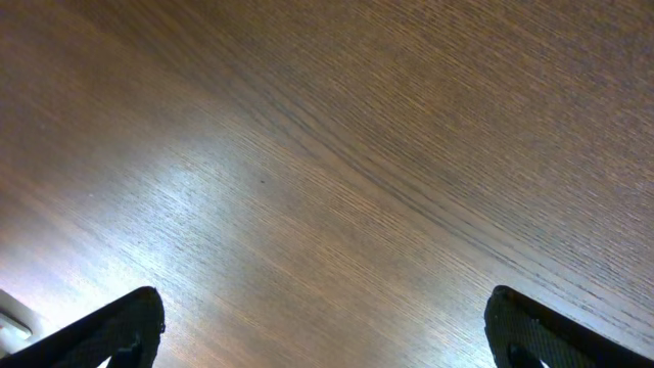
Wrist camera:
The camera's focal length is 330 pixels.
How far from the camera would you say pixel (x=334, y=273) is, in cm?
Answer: 26.2 cm.
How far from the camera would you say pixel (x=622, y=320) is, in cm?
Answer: 21.0 cm.
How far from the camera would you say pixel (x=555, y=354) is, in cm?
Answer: 6.8 cm.
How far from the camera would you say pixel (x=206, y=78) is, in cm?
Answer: 23.7 cm.
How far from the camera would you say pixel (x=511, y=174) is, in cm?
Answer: 20.0 cm.
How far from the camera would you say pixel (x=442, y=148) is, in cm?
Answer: 20.6 cm.
